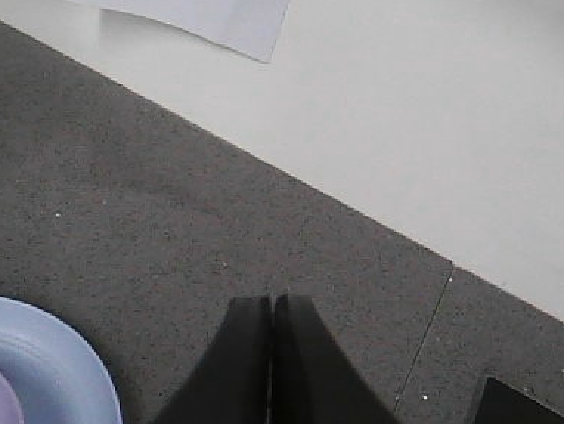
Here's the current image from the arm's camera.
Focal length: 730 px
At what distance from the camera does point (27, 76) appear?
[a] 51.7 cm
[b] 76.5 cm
[b] 76.5 cm
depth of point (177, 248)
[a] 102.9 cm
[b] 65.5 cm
[b] 65.5 cm
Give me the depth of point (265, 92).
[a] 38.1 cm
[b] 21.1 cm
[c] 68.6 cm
[c] 68.6 cm
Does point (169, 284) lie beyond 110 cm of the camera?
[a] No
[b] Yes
[a] No
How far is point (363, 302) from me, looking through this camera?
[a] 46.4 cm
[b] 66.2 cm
[b] 66.2 cm
